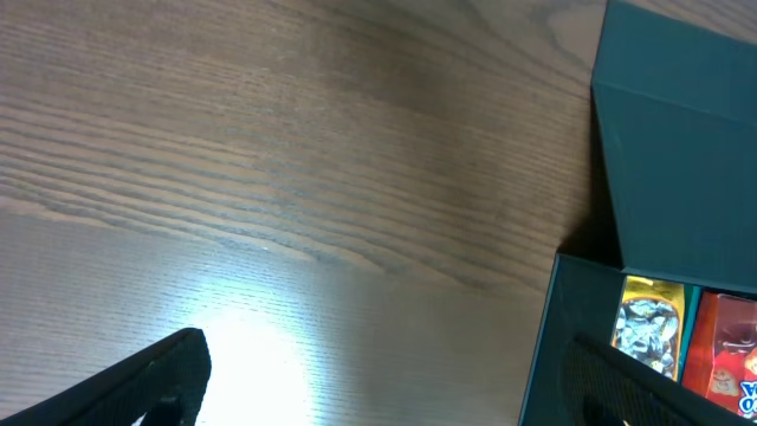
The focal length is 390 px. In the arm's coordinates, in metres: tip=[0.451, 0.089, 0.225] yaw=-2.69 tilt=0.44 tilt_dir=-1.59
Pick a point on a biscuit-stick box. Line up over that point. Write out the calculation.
Biscuit-stick box: pixel (722, 360)
Where the gripper would land: (322, 236)
Gap right in the picture ≈ 0.333 m
Gap up in the picture ≈ -0.105 m
Picture right, in the arm's axes = (cos(yaw), sin(yaw)) = (cos(-2.69), sin(-2.69)) = (-0.900, -0.436)
Picture up, in the arm's axes = (-sin(yaw), cos(yaw)) = (0.436, -0.900)
Move = gap right × picture right + gap up × picture up = 0.333 × (-0.900, -0.436) + (-0.105) × (0.436, -0.900) = (-0.345, -0.051) m
Goal = tip + move = (0.451, 0.089) + (-0.345, -0.051) = (0.106, 0.038) m
Length of the move = √((-0.345)² + (-0.051)²) = 0.349 m
Already lined up (within 0.02 m)? 0.349 ≥ 0.02, so no
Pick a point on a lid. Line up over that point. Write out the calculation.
Lid: pixel (674, 81)
Where the gripper would land: (322, 236)
Gap right in the picture ≈ 0.344 m
Gap up in the picture ≈ 0.149 m
Picture right, in the arm's axes = (cos(yaw), sin(yaw)) = (cos(-2.69), sin(-2.69)) = (-0.900, -0.436)
Picture up, in the arm's axes = (-sin(yaw), cos(yaw)) = (0.436, -0.900)
Move = gap right × picture right + gap up × picture up = 0.344 × (-0.900, -0.436) + 0.149 × (0.436, -0.900) = (-0.245, -0.284) m
Goal = tip + move = (0.451, 0.089) + (-0.245, -0.284) = (0.206, -0.195) m
Length of the move = √((-0.245)² + (-0.284)²) = 0.375 m
Already lined up (within 0.02 m)? 0.375 ≥ 0.02, so no
